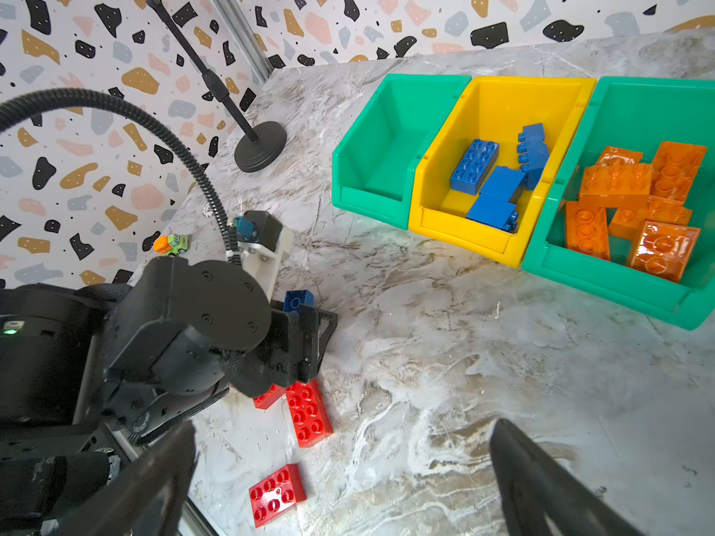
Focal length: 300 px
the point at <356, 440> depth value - 30.1 cm
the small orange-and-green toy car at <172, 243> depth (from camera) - 51.5 cm
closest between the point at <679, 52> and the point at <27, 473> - the point at <27, 473>
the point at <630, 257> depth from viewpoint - 27.0 cm
